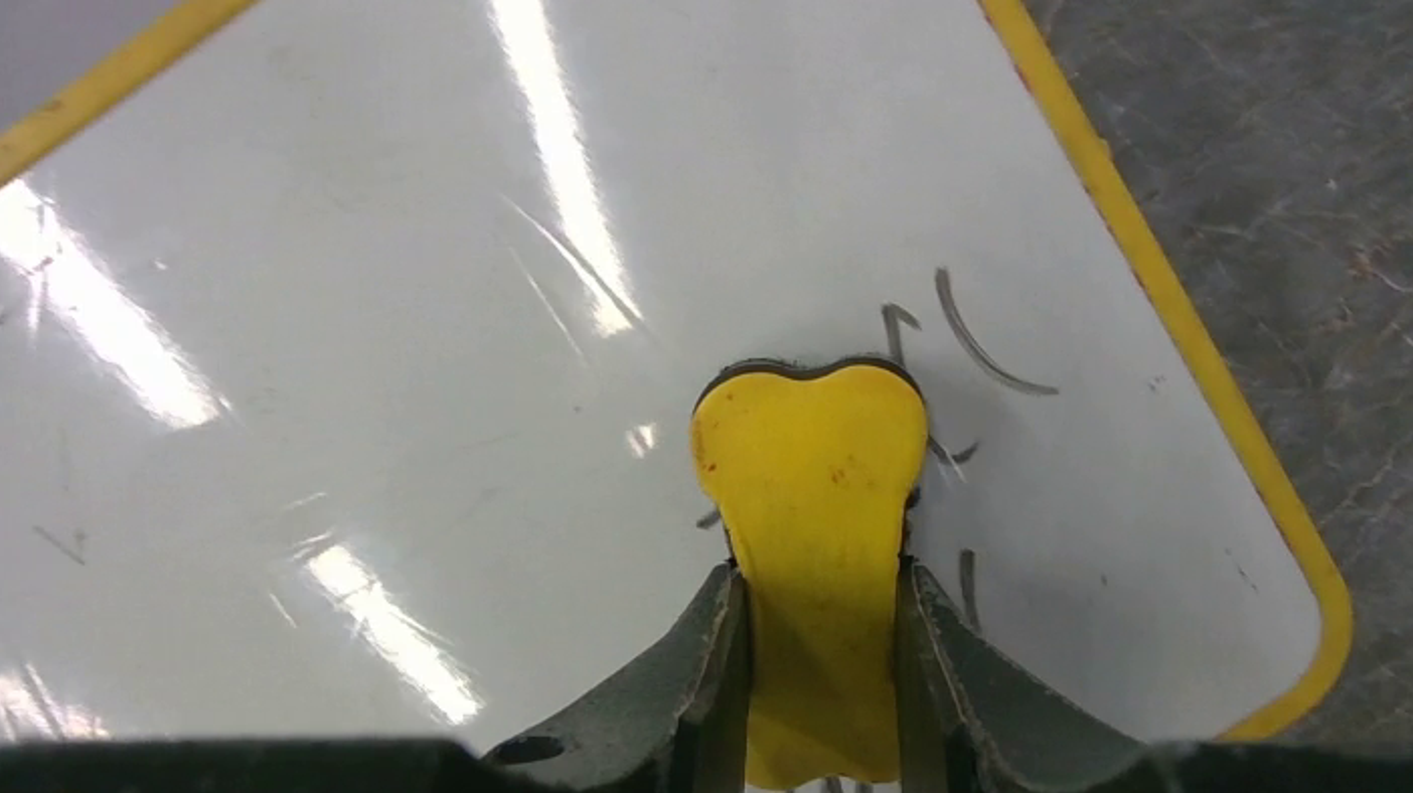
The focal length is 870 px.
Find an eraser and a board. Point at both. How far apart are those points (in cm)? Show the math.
Eraser: at (810, 484), depth: about 13.4 cm
Board: at (449, 343), depth: about 15.5 cm
Difference in the image plane: about 7.0 cm
Depth difference = 15.5 - 13.4 = 2.1 cm
Total distance = sqrt(difference in the image plane^2 + depth difference^2) = sqrt(7.0^2 + 2.1^2) = 7.3 cm
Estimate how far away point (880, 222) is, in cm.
15.7
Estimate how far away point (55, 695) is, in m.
0.161
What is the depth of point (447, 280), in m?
0.154
